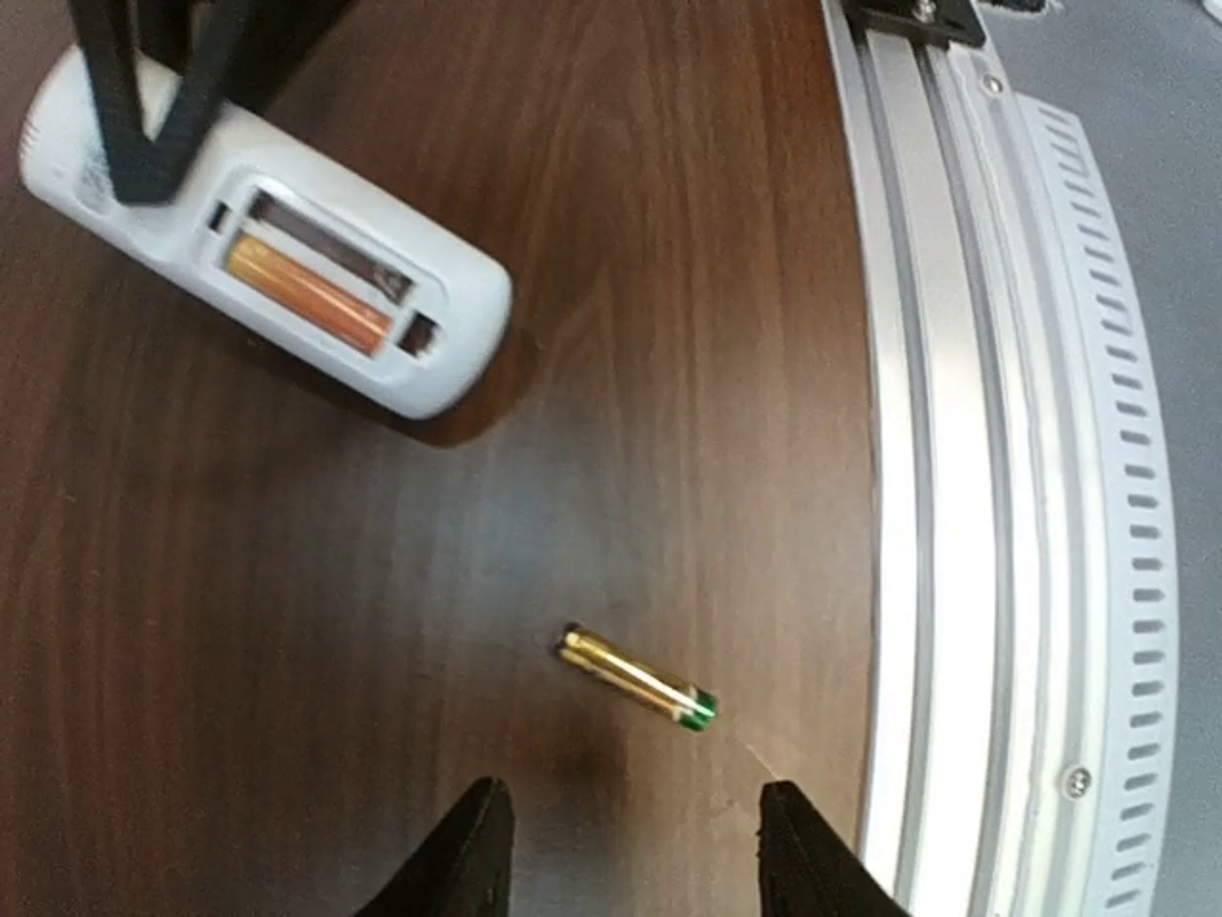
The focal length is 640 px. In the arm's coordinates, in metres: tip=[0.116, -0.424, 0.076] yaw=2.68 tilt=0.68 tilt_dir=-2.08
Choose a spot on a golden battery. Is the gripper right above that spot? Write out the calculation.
Golden battery: at (676, 698)
Where the gripper would land: (623, 745)
Gap right in the picture ≈ 0.013 m
Gap up in the picture ≈ 0.013 m
Picture right, in the arm's axes = (cos(yaw), sin(yaw)) = (cos(2.68), sin(2.68)) = (-0.895, 0.445)
Picture up, in the arm's axes = (-sin(yaw), cos(yaw)) = (-0.445, -0.895)
Move = gap right * picture right + gap up * picture up = 0.013 * (-0.895, 0.445) + 0.013 * (-0.445, -0.895) = (-0.017, -0.006) m
Goal = tip + move = (0.116, -0.424) + (-0.017, -0.006) = (0.099, -0.430) m
Length of the move = sqrt((-0.017)^2 + (-0.006)^2) = 0.018 m
Lined up (within 0.02 m)? 0.018 < 0.02, so yes
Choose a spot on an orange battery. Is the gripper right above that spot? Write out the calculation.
Orange battery: at (302, 291)
Where the gripper would land: (623, 745)
Gap right in the picture ≈ -0.076 m
Gap up in the picture ≈ 0.101 m
Picture right, in the arm's axes = (cos(yaw), sin(yaw)) = (cos(2.68), sin(2.68)) = (-0.895, 0.445)
Picture up, in the arm's axes = (-sin(yaw), cos(yaw)) = (-0.445, -0.895)
Move = gap right * picture right + gap up * picture up = -0.076 * (-0.895, 0.445) + 0.101 * (-0.445, -0.895) = (0.023, -0.124) m
Goal = tip + move = (0.116, -0.424) + (0.023, -0.124) = (0.139, -0.548) m
Length of the move = sqrt(0.023^2 + (-0.124)^2) = 0.126 m
Lined up (within 0.02 m)? 0.126 >= 0.02, so no
